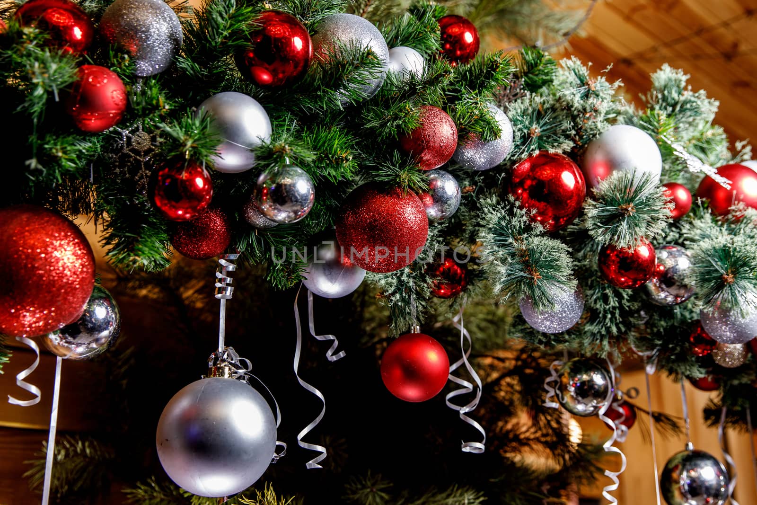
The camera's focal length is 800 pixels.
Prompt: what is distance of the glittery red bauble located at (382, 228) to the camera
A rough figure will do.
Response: 65 centimetres

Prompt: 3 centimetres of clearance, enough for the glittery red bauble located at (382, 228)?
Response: Nope

